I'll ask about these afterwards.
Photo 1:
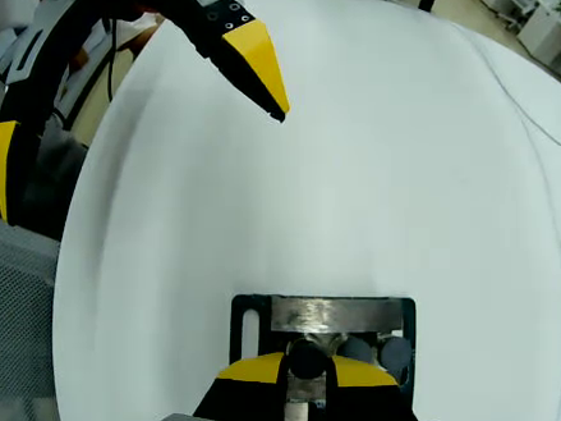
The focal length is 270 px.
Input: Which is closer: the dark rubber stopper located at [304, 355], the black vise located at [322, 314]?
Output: the dark rubber stopper
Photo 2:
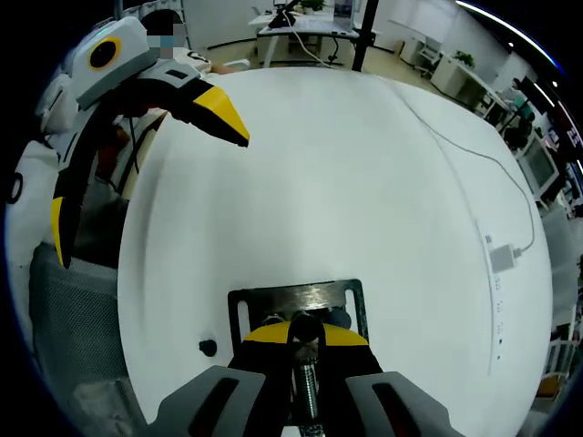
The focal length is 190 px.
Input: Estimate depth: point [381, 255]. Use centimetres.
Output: roughly 20.7 cm
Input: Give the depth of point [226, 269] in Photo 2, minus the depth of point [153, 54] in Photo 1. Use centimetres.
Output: -10.0 cm
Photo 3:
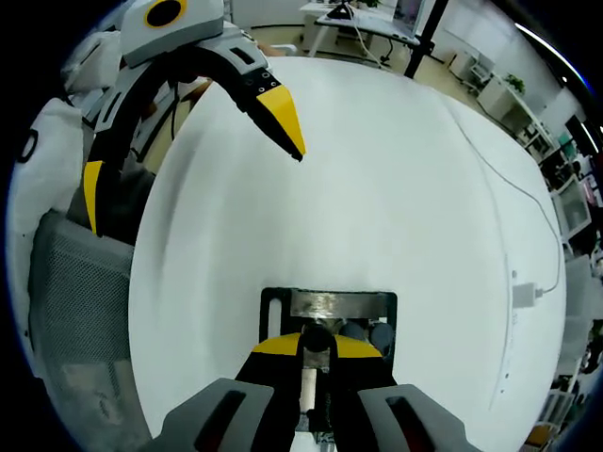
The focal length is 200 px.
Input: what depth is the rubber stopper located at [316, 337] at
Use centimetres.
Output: roughly 11.3 cm
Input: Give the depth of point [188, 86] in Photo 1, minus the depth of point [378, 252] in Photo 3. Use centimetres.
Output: 5.6 cm
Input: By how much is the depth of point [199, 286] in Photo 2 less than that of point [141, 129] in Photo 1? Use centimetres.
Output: 6.1 cm
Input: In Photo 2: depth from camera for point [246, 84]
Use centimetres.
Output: roughly 32.0 cm
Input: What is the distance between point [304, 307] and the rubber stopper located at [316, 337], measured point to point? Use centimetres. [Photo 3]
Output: roughly 3.4 cm
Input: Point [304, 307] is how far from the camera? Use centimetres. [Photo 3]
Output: roughly 14.5 cm
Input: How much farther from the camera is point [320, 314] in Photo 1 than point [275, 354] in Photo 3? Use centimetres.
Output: 6.5 cm
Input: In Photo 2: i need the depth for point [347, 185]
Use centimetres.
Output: roughly 23.6 cm
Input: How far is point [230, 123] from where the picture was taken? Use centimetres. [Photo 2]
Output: roughly 9.5 cm
